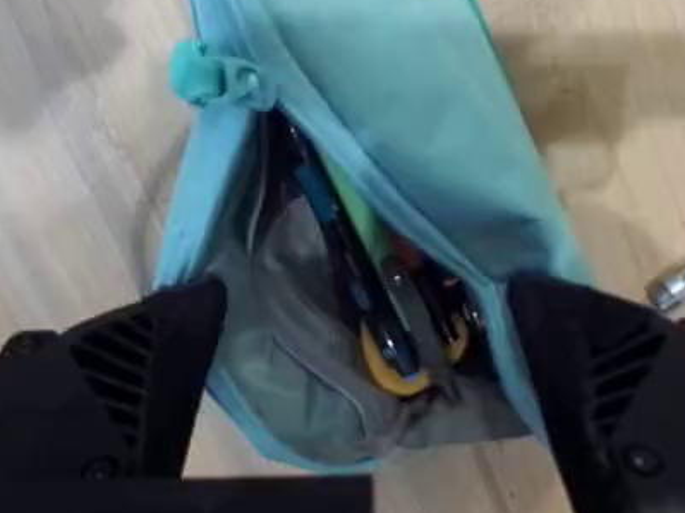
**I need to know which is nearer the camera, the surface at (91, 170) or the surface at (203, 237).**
the surface at (203, 237)

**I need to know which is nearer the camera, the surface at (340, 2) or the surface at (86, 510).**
the surface at (86, 510)

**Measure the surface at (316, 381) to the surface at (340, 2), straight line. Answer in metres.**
approximately 0.14m

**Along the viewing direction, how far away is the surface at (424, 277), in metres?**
approximately 0.23m

